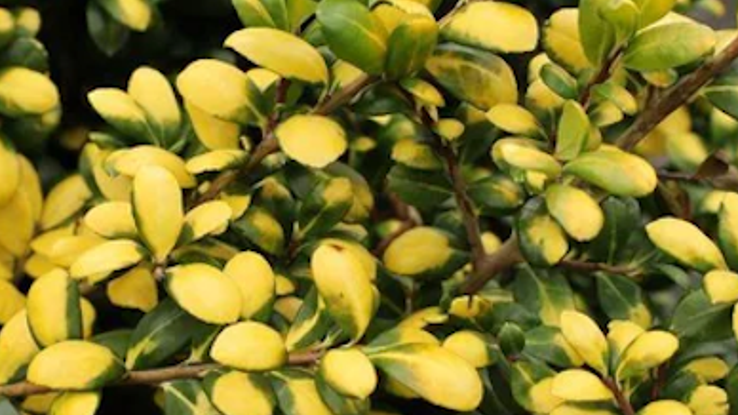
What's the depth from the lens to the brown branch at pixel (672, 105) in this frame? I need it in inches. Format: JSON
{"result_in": 16.4}
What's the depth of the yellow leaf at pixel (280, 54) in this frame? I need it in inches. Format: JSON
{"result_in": 15.9}
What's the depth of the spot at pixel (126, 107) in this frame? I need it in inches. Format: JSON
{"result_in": 17.4}
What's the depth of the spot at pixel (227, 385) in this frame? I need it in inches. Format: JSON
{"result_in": 15.8}
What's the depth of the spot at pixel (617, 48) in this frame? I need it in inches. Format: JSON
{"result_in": 15.9}
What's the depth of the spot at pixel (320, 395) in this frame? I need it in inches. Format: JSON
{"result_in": 15.8}
